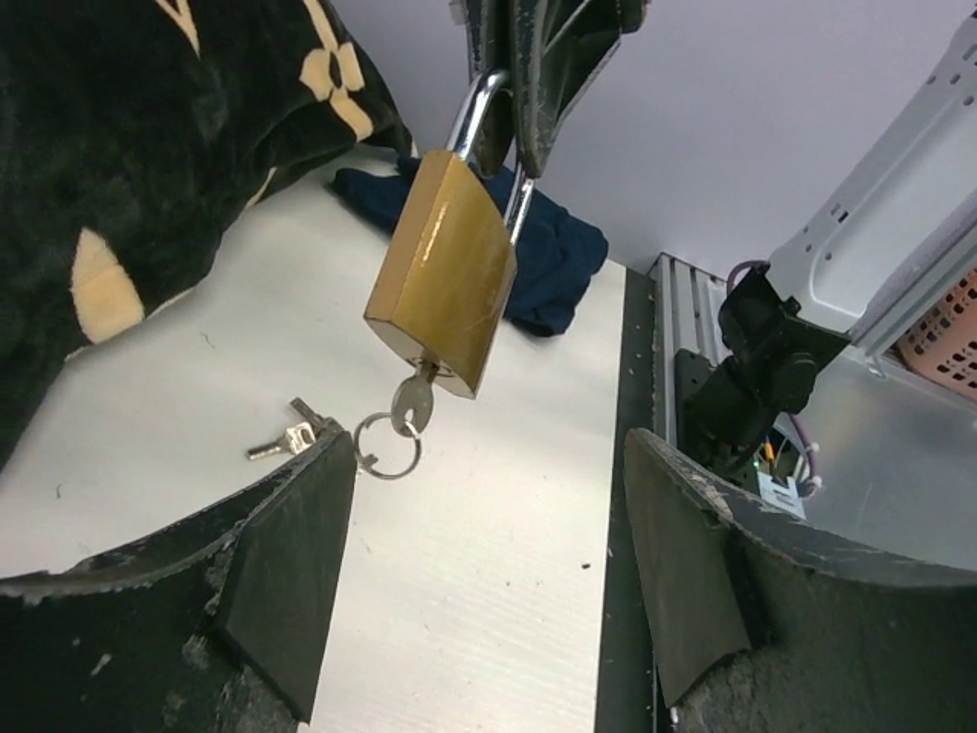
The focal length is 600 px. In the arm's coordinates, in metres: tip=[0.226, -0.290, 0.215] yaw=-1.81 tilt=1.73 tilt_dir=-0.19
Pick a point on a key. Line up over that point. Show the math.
Key: at (412, 405)
Going straight down, the gripper lands at: (359, 725)
Offset right in the picture: about -0.019 m, ignoring height (the point only appears right of the landing spot because of the viewpoint)
Offset up in the picture: about 0.018 m
Picture right, in the arm's axes = (cos(yaw), sin(yaw)) = (cos(-1.81), sin(-1.81)) = (-0.237, -0.972)
Picture up, in the arm's axes = (-sin(yaw), cos(yaw)) = (0.972, -0.237)
Move = offset right * picture right + offset up * picture up = -0.019 * (-0.237, -0.972) + 0.018 * (0.972, -0.237) = (0.022, 0.014) m
New position = tip + move = (0.226, -0.290) + (0.022, 0.014) = (0.248, -0.276) m
Distance to move = sqrt(0.022^2 + 0.014^2) = 0.026 m
Lined up before the move (within 0.02 m)? 0.026 >= 0.02, so no
